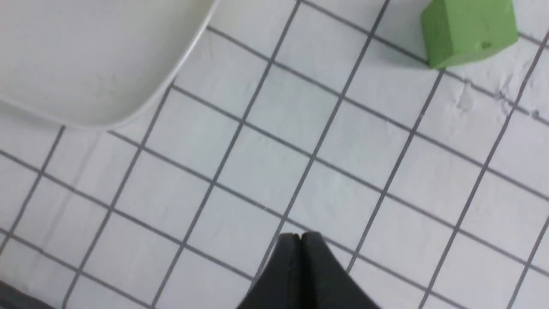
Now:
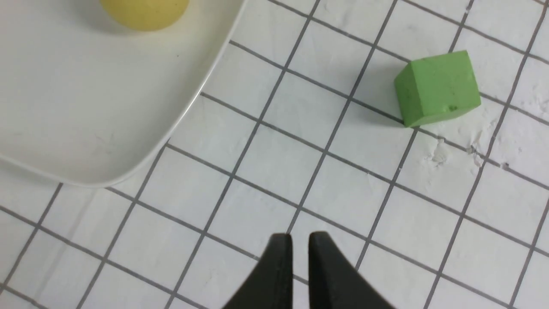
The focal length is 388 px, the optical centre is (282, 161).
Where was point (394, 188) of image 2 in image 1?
[414, 137]
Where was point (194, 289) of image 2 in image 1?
[203, 240]
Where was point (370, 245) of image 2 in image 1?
[386, 198]
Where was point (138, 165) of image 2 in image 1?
[142, 109]
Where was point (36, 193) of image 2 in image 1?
[37, 139]
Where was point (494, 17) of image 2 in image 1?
out of view
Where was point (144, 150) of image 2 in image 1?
[148, 94]
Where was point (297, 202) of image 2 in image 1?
[311, 152]
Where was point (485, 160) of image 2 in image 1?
[514, 108]
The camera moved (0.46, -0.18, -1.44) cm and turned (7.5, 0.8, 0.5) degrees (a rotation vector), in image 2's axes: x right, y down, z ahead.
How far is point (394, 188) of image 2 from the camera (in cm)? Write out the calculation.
Same point in image 1: (414, 137)
Lens distortion: small
Corrected for the turn = (414, 137) rotated by (-7.5, -0.8, -0.5) degrees = (408, 187)
Disparity in x = 408 - 394 = 14 px
Pixels from centre = 408 - 282 = 126 px
Depth = (focal length · move right - pixels from centre · move ahead) / disparity = (388 · 0.46 - 126 · (-1.44)) / 14 = (178.48 - (-181.44)) / 14 = 359.92 / 14 = 25.7 cm
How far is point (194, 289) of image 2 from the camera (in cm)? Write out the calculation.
Same point in image 1: (203, 240)
Lens distortion: small
Corrected for the turn = (203, 240) rotated by (-7.5, -0.8, -0.5) degrees = (195, 296)
Disparity in y = 296 - 289 = 7 px, too small to triangulate
Estimated depth ≈ 24.5 cm
